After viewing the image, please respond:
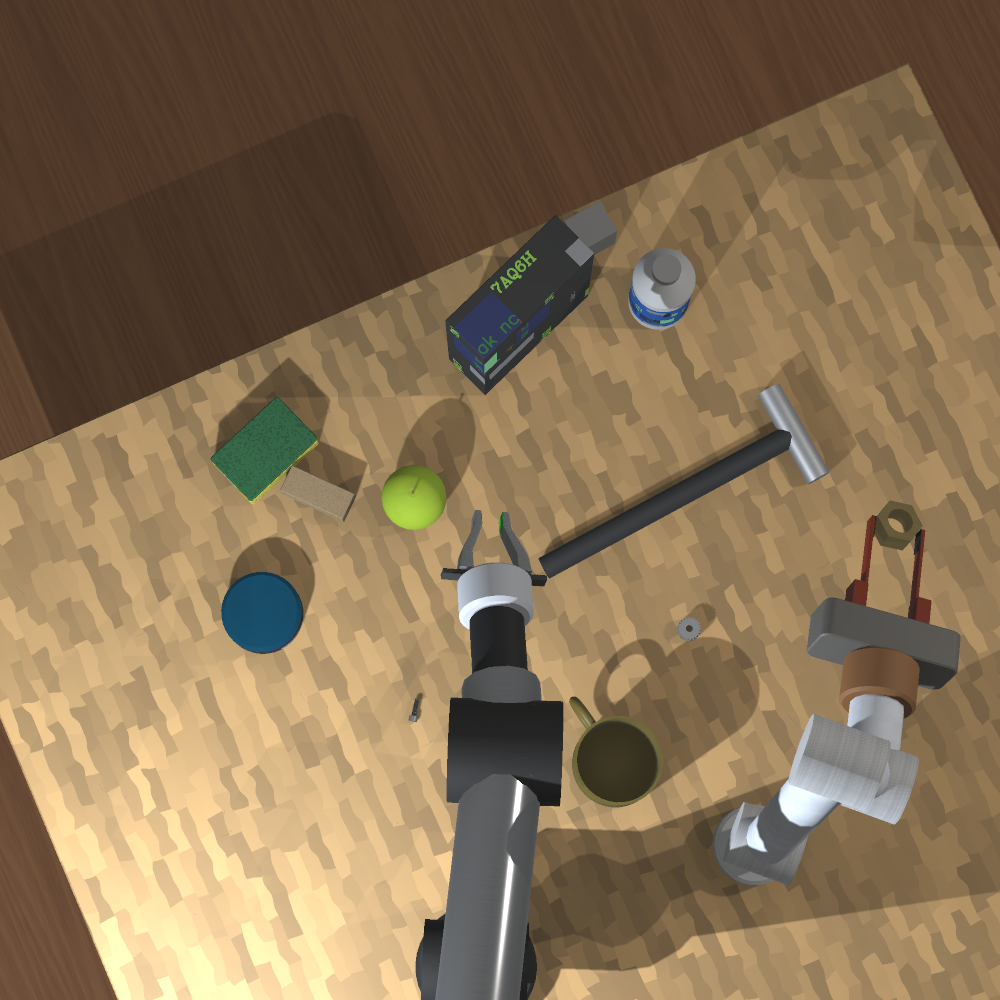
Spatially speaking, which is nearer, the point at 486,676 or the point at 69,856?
the point at 486,676

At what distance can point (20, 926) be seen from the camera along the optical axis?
3.41 m

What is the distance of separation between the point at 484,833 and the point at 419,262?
1489 mm

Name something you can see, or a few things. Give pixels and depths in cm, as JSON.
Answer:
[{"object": "block", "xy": [593, 227], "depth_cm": 265.1}, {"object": "can", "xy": [262, 612], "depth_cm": 260.7}]

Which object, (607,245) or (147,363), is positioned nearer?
(607,245)

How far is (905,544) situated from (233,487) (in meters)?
0.76

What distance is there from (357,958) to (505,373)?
2.104 feet

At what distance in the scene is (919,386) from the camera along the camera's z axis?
267.9cm

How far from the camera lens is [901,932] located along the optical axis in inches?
102.03

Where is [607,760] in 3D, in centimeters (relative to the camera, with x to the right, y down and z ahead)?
(11.4, 27.6, 261.5)

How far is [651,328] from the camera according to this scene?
268.7 centimetres

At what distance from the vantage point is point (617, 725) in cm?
262.0

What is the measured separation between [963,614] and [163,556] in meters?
0.86

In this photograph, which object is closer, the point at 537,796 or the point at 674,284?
the point at 537,796

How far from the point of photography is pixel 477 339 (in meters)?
2.49

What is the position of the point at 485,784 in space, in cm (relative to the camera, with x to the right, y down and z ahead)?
(-1.3, 25.7, 222.9)

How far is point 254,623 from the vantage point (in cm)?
260.6

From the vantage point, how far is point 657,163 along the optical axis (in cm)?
357.4
